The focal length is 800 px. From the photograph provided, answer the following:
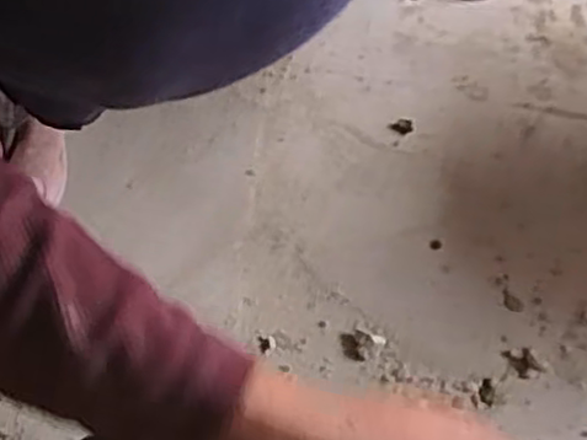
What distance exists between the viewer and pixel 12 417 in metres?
0.362

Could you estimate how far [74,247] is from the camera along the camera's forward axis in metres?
0.260

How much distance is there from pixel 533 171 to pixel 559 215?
31 mm

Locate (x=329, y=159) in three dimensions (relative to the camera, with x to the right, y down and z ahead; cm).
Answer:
(1.6, -3.5, 50.7)

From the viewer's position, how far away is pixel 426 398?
433 mm

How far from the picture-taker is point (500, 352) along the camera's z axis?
0.463m

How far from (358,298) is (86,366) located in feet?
0.769

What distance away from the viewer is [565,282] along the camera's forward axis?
499 mm

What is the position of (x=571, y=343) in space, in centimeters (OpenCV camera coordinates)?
(13.8, 6.7, 47.7)

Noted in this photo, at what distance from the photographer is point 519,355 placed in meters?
0.463

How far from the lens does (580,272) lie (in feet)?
1.668

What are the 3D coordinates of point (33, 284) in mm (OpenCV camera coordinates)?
(-83, 21, 248)

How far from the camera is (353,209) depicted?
493 mm

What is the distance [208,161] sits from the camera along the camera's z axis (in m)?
0.479

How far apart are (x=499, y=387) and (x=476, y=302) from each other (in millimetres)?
49
